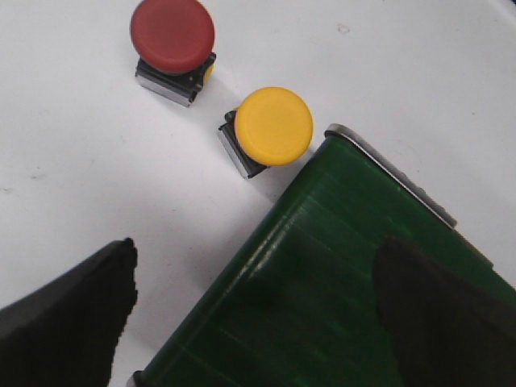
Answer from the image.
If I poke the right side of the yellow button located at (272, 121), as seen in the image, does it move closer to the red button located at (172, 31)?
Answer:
yes
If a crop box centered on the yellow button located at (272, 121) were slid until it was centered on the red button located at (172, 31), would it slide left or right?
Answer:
left
